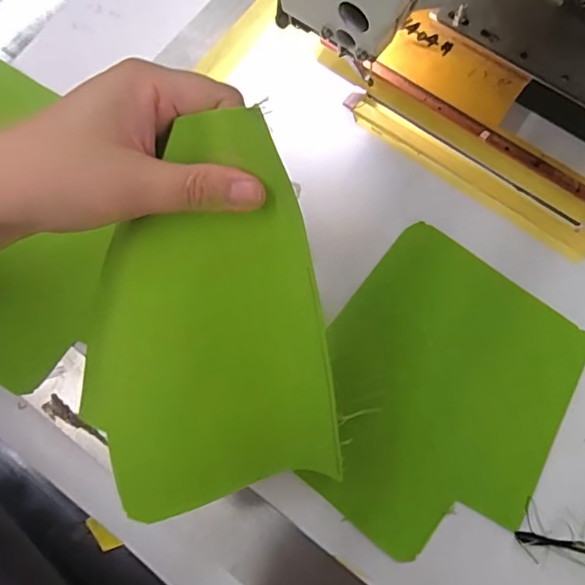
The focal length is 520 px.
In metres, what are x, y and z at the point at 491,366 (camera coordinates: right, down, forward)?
(0.122, 0.044, 0.310)

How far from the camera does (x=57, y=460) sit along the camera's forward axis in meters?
0.328

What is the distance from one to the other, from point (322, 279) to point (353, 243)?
0.031 meters

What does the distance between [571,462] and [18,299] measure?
0.362 metres

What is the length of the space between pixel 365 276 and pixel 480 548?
0.169 meters

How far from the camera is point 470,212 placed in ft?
1.104

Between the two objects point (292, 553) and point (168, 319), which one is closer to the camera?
point (168, 319)

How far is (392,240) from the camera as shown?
335mm

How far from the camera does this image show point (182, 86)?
0.209m

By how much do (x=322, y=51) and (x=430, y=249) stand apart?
170mm

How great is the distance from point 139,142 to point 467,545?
272 mm

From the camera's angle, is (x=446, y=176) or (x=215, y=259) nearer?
(x=215, y=259)

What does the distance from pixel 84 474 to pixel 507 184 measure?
1.052 ft

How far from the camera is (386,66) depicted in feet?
1.100

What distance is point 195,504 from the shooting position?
25.4cm

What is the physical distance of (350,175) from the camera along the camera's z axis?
0.348m

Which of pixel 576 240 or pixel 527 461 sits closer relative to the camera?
pixel 527 461

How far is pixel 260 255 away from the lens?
225mm

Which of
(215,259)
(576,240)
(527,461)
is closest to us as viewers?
(215,259)

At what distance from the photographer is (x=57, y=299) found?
14.25 inches

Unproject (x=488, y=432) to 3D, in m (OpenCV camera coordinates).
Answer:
(0.115, 0.081, 0.302)

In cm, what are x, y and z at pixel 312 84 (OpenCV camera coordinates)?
(1.6, -15.2, 36.9)

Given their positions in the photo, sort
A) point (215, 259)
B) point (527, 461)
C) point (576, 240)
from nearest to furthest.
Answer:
point (215, 259) → point (527, 461) → point (576, 240)
